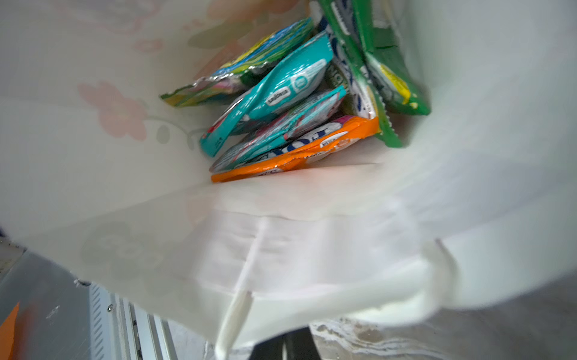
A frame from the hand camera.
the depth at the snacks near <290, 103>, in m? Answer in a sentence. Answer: I'd estimate 0.15 m.
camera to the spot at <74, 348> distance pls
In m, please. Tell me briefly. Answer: Approximately 0.32 m.
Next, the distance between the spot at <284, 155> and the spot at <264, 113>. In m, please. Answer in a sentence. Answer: It comes to 0.03 m.
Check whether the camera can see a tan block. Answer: nope
